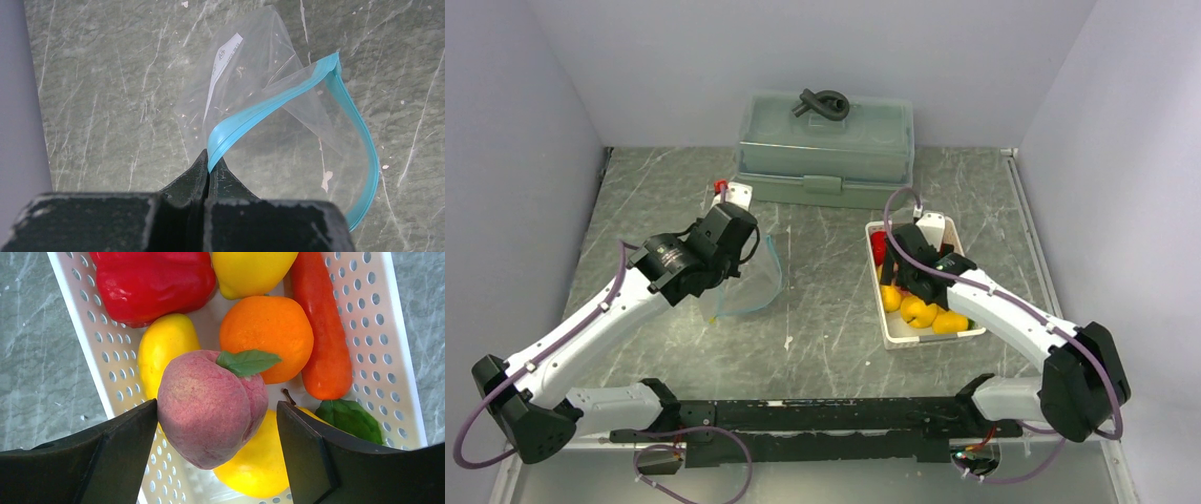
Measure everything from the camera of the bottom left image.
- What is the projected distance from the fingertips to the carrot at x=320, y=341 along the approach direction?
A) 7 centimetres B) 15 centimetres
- A) 7 centimetres
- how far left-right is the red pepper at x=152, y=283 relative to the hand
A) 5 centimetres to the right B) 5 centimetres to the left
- B) 5 centimetres to the left
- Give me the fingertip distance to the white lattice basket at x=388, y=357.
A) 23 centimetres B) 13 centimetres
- B) 13 centimetres
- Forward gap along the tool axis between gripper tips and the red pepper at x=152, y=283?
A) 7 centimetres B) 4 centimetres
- A) 7 centimetres
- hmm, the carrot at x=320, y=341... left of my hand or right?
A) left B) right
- B) right
